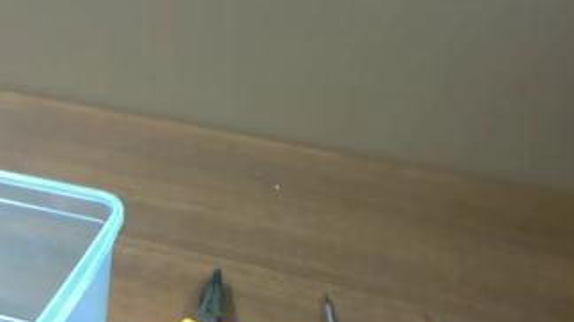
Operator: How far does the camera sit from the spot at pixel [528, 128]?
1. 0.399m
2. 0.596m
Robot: 2
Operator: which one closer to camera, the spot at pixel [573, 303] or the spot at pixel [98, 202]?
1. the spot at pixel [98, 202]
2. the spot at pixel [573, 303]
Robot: 1
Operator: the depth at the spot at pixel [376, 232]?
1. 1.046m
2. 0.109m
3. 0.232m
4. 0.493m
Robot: 4
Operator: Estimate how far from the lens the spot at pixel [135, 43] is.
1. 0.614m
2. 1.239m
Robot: 1
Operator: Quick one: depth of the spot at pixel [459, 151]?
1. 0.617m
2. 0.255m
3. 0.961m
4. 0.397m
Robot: 1
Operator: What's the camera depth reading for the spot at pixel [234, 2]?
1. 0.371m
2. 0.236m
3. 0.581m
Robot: 3
